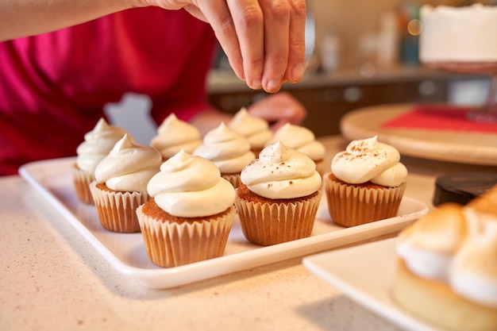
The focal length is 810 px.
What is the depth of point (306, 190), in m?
0.626
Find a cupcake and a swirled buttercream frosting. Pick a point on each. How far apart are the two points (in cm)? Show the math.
Cupcake: pixel (186, 212), depth ≈ 57.6 cm
Swirled buttercream frosting: pixel (190, 187), depth ≈ 57.7 cm
Offset in the image plane ≈ 1.8 cm
Depth offset = 57.7 - 57.6 = 0.1 cm
Distance = sqrt(offset in the image plane^2 + depth offset^2) = sqrt(1.8^2 + 0.1^2) = 1.8 cm
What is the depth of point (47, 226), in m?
0.673
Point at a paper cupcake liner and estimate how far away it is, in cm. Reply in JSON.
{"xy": [185, 238], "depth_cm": 57.7}
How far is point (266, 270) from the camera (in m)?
0.571
